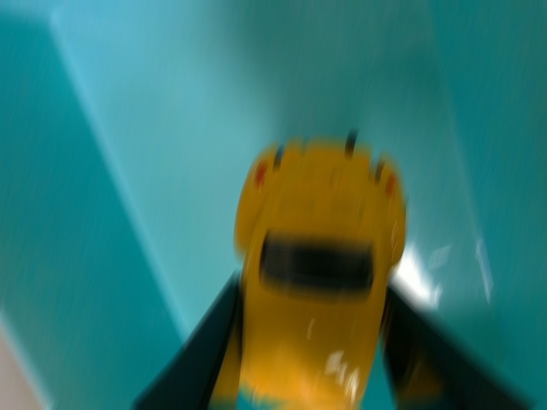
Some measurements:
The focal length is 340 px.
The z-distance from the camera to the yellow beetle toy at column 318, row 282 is 78 mm.
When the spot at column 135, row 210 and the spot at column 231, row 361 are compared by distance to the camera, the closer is the spot at column 231, row 361.
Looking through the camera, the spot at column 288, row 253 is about 78 mm away.
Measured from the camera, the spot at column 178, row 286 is 214 mm away.
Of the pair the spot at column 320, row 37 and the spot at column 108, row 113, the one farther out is the spot at column 108, row 113.
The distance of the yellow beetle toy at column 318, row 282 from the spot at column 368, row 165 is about 33 mm.
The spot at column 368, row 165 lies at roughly 87 mm from the camera.
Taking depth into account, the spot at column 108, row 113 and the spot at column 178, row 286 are 112 mm apart.
